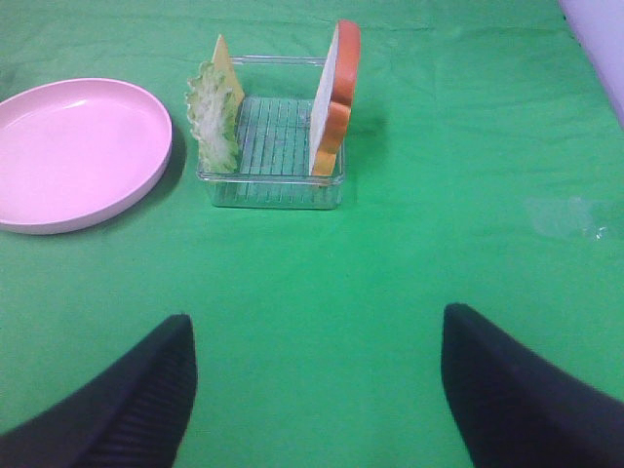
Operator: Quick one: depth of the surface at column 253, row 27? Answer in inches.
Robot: Depth: 26.5 in.
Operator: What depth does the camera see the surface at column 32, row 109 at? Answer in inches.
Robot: Maybe 20.9 in.
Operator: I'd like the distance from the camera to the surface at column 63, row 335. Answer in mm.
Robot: About 378 mm from the camera.
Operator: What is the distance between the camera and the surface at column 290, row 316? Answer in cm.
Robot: The surface at column 290, row 316 sits about 39.0 cm away.
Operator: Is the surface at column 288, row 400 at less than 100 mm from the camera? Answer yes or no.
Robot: no
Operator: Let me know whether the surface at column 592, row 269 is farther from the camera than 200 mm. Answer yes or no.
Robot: yes
